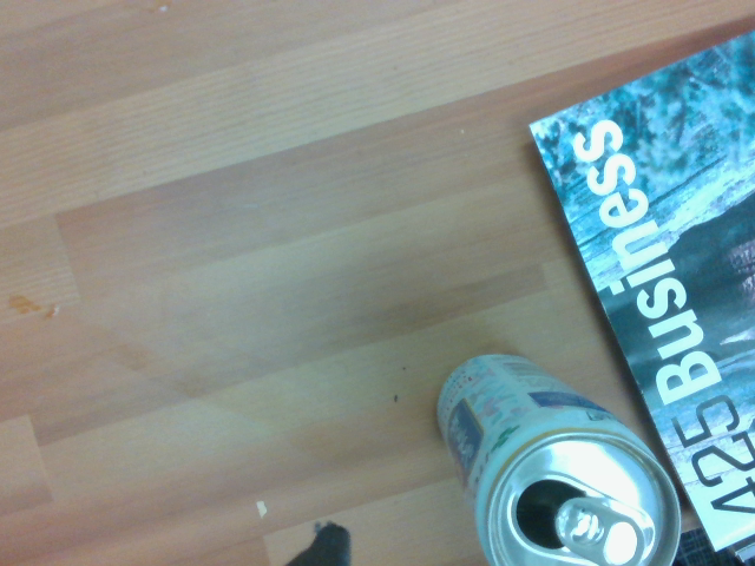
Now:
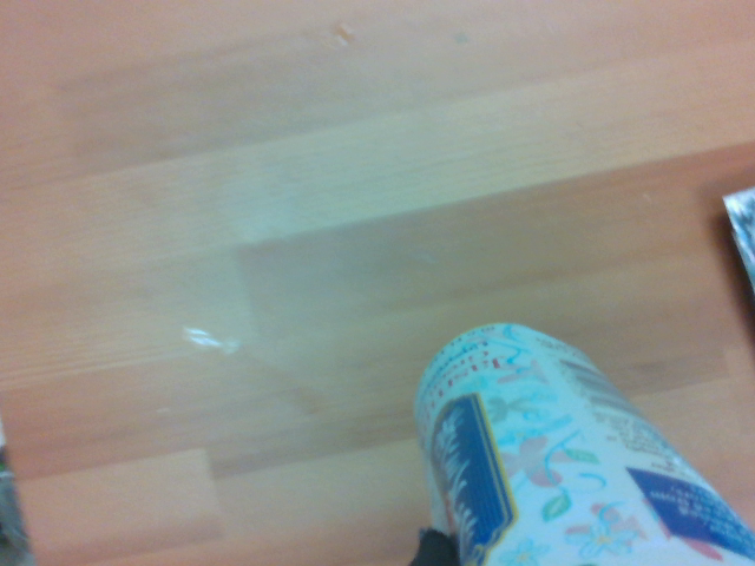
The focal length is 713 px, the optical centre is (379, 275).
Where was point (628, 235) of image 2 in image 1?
[442, 164]
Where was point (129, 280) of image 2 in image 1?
out of view
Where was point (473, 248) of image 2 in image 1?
[294, 191]
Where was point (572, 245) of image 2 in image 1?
[390, 180]
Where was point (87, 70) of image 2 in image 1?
out of view
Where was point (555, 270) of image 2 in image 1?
[376, 206]
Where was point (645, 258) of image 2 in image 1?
[461, 186]
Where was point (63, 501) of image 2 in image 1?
out of view
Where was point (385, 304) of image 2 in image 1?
[212, 255]
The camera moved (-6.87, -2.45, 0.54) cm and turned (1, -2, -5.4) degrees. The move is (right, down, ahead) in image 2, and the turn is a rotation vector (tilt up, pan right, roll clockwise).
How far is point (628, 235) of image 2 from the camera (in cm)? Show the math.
Match in image 1: (442, 164)
Lens distortion: small
With the camera's turn undone = (442, 164) rotated by (-1, 2, 5.4) degrees = (477, 184)
Shift in x = 477 − 628 = -151 px
Pixels from centre = 477 − 379 = 98 px
Depth = (focal length × move right − pixels from centre × move ahead) / shift = (713 × (-6.87) − 98 × 0.54) / (-151) = (-4898.31 − 52.92) / (-151) = -4951.23 / (-151) = 32.8 cm
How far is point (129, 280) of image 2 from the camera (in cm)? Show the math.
Match in image 1: out of view, so can't triangulate
Depth ≈ 33.6 cm
